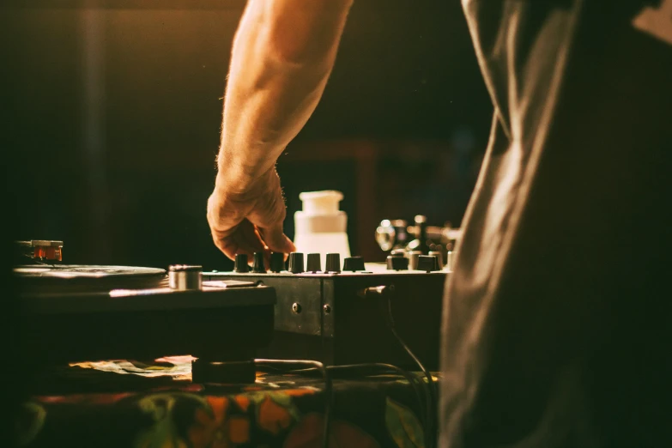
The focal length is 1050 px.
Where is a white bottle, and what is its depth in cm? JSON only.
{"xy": [321, 226], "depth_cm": 151.1}
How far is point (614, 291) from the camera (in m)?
0.754
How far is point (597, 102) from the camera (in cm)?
76.1
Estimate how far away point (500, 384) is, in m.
0.762
